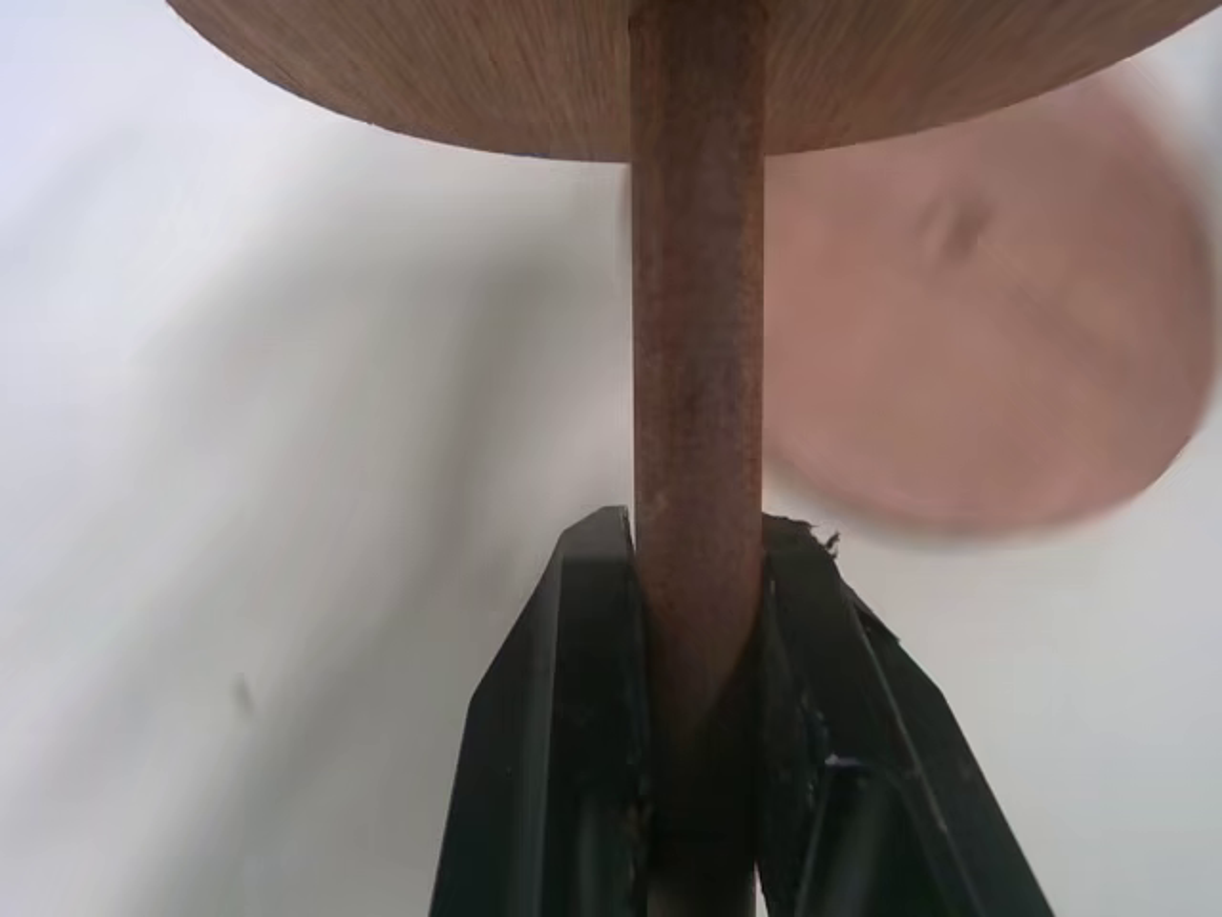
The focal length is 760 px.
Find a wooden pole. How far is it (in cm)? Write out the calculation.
Position in the image: (697, 48)
Edges: (636, 458), (758, 458)
Size in pixels = 758 − 636 = 122 px
Actual size ≈ 1.2 cm
Depth = focal length × actual size / size in pixels = 760 × 1.2 / 122 = 7.5 cm
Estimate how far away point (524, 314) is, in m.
0.174
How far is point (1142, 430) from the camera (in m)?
0.174
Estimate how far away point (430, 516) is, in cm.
16.2
